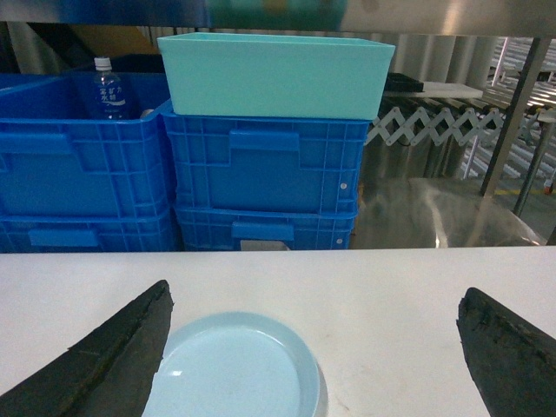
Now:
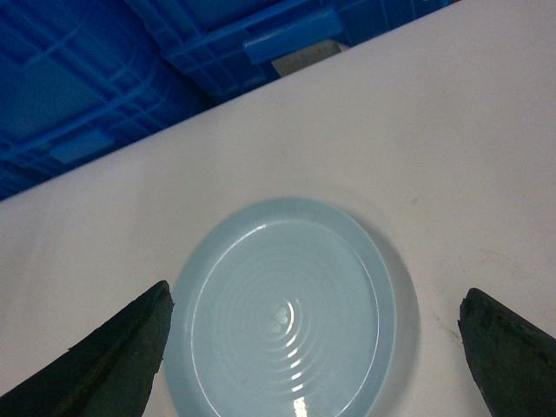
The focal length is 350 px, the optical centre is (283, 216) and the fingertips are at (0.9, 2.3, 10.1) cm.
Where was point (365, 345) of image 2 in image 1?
[292, 412]
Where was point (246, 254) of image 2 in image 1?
[207, 346]
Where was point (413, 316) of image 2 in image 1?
[324, 397]
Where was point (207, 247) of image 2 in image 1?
[178, 334]
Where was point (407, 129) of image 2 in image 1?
[325, 299]
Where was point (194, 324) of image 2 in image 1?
[157, 387]
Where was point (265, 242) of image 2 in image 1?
[224, 341]
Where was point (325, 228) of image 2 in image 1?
[270, 338]
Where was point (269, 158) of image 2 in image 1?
[233, 291]
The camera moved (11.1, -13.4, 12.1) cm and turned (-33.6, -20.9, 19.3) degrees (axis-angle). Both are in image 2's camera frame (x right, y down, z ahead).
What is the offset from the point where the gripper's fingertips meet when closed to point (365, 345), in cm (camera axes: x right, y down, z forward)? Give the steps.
Same point in image 1: (292, 412)
Lens distortion: small
Corrected for the turn = (292, 412) rotated by (33.6, 20.9, -19.3) degrees = (449, 163)
Shift in y = 163 − 345 = -182 px
Pixels from centre = 163 − 216 = -53 px
Depth = (focal length × move down − pixels from centre × move ahead) ÷ shift = (350 × (-13.4) − (-53) × 12.1) ÷ (-182) = (-4690 − (-641.3)) ÷ (-182) = -4048.7 ÷ (-182) = 22.2 cm
Right of the camera = (x − centre x) × depth ÷ focal length = (365 − 283) × 22.2 ÷ 350 = 5.2 cm
Down from the camera = (y − centre y) × depth ÷ focal length = (345 − 216) × 22.2 ÷ 350 = 8.2 cm
Offset = (right, down, depth) − fingertips = (5.2, 8.2, 22.2) − (0.9, 2.3, 10.1) = (4.3, 5.9, 12.1) cm
Is that point where the fingertips would close? no
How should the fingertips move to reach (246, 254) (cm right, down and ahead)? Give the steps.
Same point in image 1: (207, 346)
Lens distortion: small
Corrected for the turn = (207, 346) rotated by (33.6, 20.9, -19.3) degrees = (349, 130)
Shift in y = 130 − 254 = -124 px
Pixels from centre = 130 − 216 = -86 px
Depth = (focal length × move down − pixels from centre × move ahead) ÷ shift = (350 × (-13.4) − (-86) × 12.1) ÷ (-124) = (-4690 − (-1040.6)) ÷ (-124) = -3649.4 ÷ (-124) = 29.4 cm
Right of the camera = (x − centre x) × depth ÷ focal length = (246 − 283) × 29.4 ÷ 350 = -3.1 cm
Down from the camera = (y − centre y) × depth ÷ focal length = (254 − 216) × 29.4 ÷ 350 = 3.2 cm
Offset = (right, down, depth) − fingertips = (-3.1, 3.2, 29.4) − (0.9, 2.3, 10.1) = (-4.0, 0.9, 19.3) cm
Is that point where the fingertips would close? no
